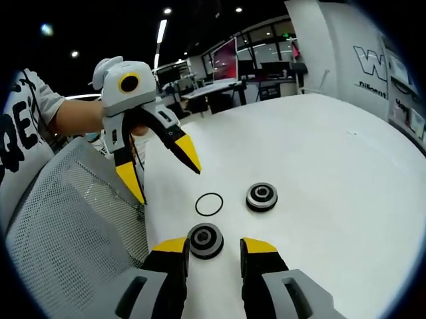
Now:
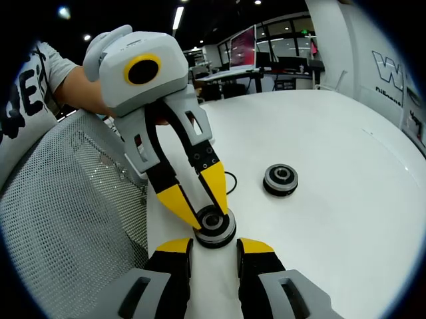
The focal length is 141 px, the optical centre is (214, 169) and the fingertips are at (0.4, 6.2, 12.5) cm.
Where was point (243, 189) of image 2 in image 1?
[229, 207]
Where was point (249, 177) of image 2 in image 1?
[233, 196]
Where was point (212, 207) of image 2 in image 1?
[201, 225]
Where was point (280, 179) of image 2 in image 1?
[260, 198]
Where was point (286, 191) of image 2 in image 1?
[267, 207]
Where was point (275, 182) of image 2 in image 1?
[256, 201]
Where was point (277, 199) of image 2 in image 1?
[260, 214]
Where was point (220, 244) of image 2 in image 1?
[209, 256]
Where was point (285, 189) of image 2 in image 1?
[265, 205]
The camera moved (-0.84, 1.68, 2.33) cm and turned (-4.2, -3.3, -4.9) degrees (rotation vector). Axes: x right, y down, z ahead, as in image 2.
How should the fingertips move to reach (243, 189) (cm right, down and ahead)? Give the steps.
Match in image 1: (229, 207)
Lens distortion: small
Without the rotation = (229, 207) rotated by (4.2, 3.3, 4.9) degrees = (234, 198)
Parallax in x = 234 − 243 = -9 px, too small to triangulate
Depth ≈ 17.1 cm
Right of the camera = (x − centre x) × depth / focal length = (243 − 214) × 17.1 / 141 = 3.5 cm
Down from the camera = (y − centre y) × depth / focal length = (189 − 169) × 17.1 / 141 = 2.4 cm
Offset = (right, down, depth) − fingertips = (3.5, 2.4, 17.1) − (0.4, 6.2, 12.5) = (3.1, -3.8, 4.6) cm
Would closing now pinch that exact spot? no
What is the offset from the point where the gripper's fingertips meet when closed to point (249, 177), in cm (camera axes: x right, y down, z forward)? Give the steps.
Match in image 1: (233, 196)
Lens distortion: small
Without the rotation = (233, 196) rotated by (4.2, 3.3, 4.9) degrees = (239, 187)
Parallax in x = 239 − 249 = -10 px
Pixels from centre = 239 − 214 = 25 px
Depth = (focal length × move right − pixels from centre × move ahead) / parallax = (141 × (-0.84) − 25 × 2.33) / (-10) = (-118.44 − 58.25) / (-10) = -176.69 / (-10) = 17.7 cm
Right of the camera = (x − centre x) × depth / focal length = (249 − 214) × 17.7 / 141 = 4.4 cm
Down from the camera = (y − centre y) × depth / focal length = (177 − 169) × 17.7 / 141 = 1.0 cm
Offset = (right, down, depth) − fingertips = (4.4, 1.0, 17.7) − (0.4, 6.2, 12.5) = (4.0, -5.2, 5.2) cm
Would closing now pinch that exact spot? no
